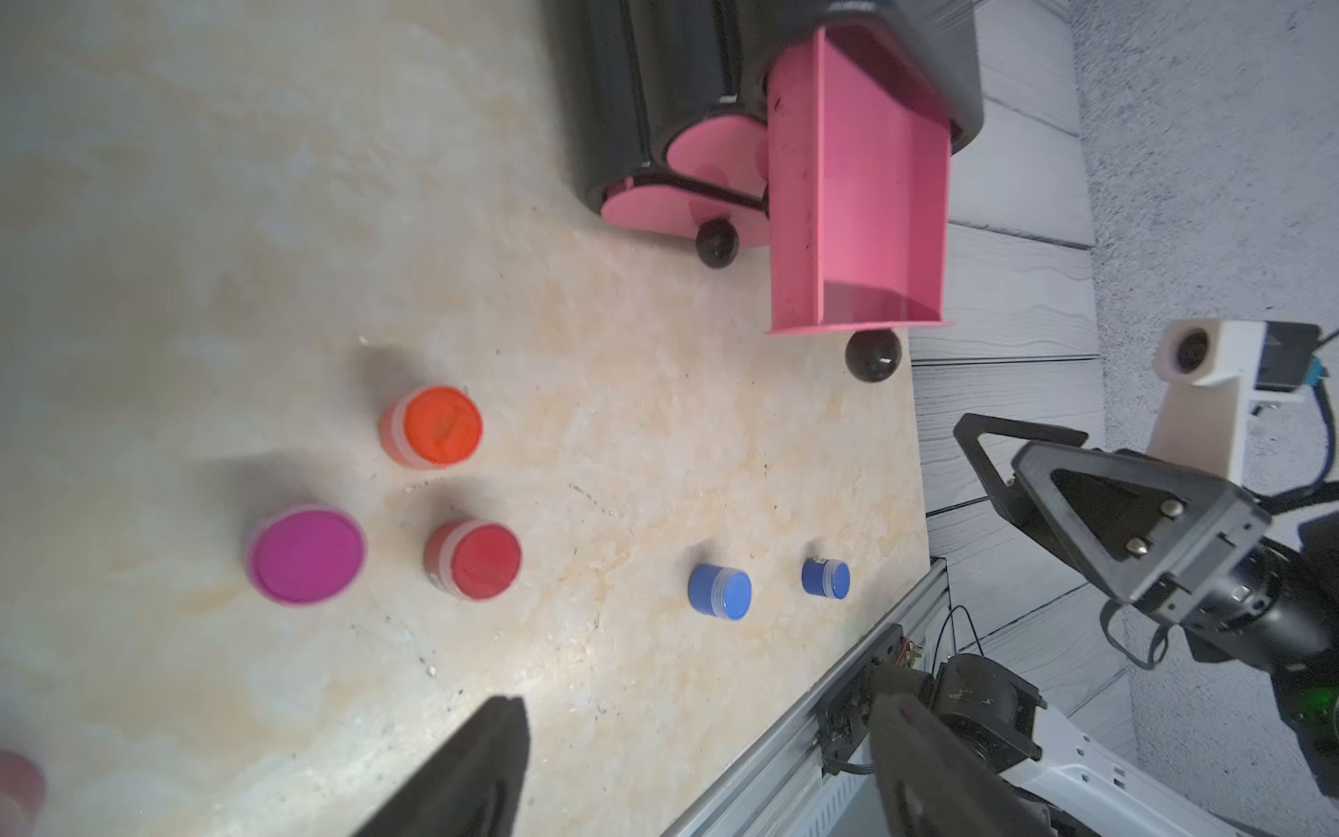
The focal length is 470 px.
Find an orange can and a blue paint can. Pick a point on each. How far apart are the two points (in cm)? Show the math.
Orange can: at (434, 423), depth ~ 19.1 cm
Blue paint can: at (718, 585), depth ~ 32.1 cm
Difference in the image plane ~ 16.0 cm
Depth difference = 32.1 - 19.1 = 13.0 cm
Total distance = sqrt(difference in the image plane**2 + depth difference**2) = sqrt(16.0**2 + 13.0**2) = 20.6 cm
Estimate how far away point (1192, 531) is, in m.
0.208
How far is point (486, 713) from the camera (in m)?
0.084
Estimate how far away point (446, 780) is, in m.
0.068
